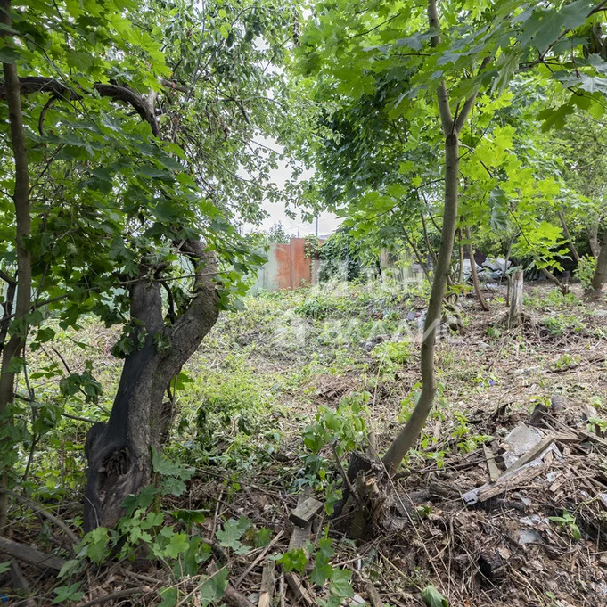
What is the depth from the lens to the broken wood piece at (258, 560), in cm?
156.7
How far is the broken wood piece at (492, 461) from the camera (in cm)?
215.3
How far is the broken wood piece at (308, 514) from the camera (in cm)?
179.1
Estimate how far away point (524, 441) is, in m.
2.31
